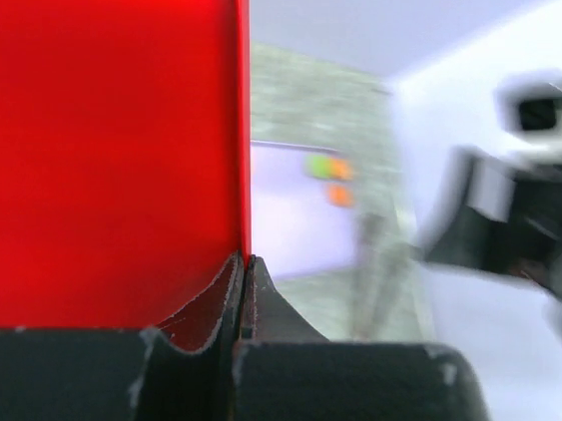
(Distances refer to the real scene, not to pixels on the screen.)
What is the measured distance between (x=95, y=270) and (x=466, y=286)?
0.825 meters

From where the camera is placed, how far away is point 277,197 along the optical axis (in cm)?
64.1

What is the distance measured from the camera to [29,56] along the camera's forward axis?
5.96 inches

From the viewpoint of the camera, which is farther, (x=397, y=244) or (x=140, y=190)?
(x=397, y=244)

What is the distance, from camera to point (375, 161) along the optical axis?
850mm

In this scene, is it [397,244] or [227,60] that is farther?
[397,244]

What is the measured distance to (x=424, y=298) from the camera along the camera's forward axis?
0.874 m

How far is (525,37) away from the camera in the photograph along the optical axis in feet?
2.384

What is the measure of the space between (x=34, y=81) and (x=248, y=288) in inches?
4.88

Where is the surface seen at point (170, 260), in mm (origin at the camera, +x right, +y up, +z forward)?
(-45, -20, 156)

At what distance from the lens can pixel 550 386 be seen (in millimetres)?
723

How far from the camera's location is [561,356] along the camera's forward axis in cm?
70.8

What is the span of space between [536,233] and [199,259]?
0.270 meters

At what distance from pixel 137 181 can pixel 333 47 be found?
2.261ft

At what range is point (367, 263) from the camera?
0.765 metres

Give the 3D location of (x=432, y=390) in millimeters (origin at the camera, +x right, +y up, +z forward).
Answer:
(12, -14, 31)

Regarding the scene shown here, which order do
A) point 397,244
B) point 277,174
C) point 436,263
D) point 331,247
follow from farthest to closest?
point 397,244, point 331,247, point 277,174, point 436,263

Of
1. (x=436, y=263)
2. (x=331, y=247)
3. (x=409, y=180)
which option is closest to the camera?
(x=436, y=263)

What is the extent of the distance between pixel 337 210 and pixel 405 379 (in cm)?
70.7

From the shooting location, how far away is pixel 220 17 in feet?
0.527

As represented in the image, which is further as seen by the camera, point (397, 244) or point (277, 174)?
point (397, 244)

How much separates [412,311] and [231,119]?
0.778 m

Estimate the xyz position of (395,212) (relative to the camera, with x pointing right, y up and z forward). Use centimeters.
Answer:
(24.9, -0.6, 86.0)
